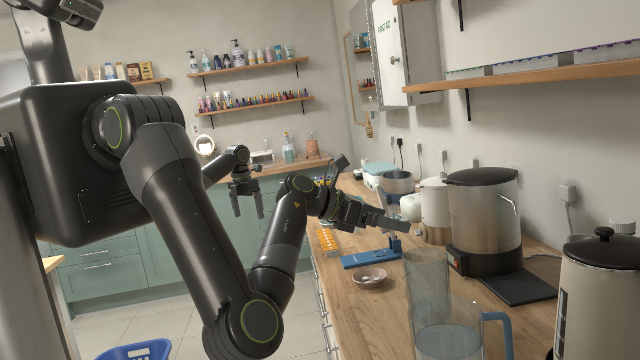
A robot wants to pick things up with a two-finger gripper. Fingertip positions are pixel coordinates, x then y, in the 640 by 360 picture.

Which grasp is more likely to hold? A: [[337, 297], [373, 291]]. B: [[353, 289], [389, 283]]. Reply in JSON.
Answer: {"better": "B", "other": "slips"}

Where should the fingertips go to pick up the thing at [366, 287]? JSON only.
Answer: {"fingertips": [[356, 290], [388, 283]]}

